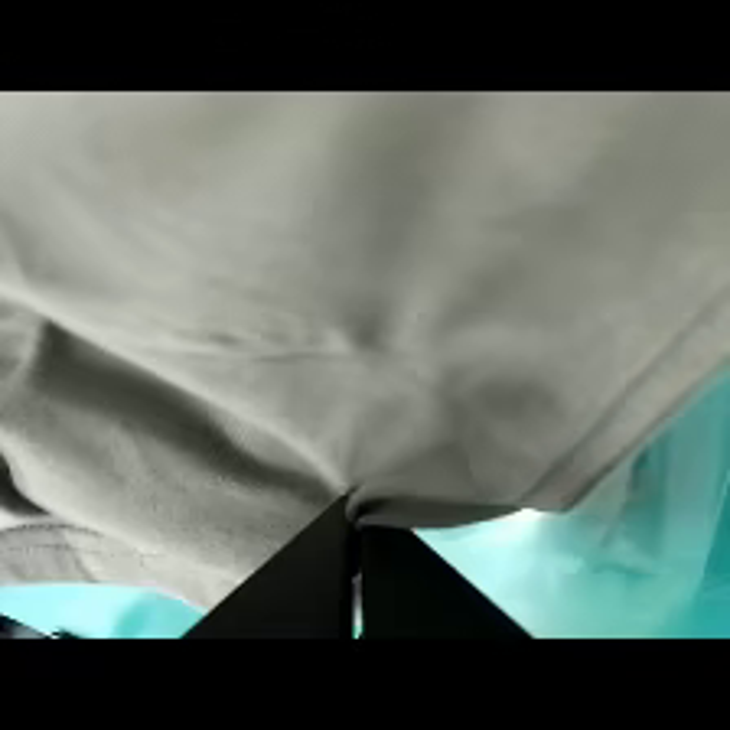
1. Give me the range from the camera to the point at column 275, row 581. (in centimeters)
12.1 cm.
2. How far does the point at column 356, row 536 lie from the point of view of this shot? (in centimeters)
14.5 cm.
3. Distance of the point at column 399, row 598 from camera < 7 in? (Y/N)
Y.
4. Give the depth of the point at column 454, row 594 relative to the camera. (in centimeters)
11.5 cm.
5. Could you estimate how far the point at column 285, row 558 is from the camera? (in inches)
5.1 in.
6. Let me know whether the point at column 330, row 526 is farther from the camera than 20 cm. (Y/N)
N.
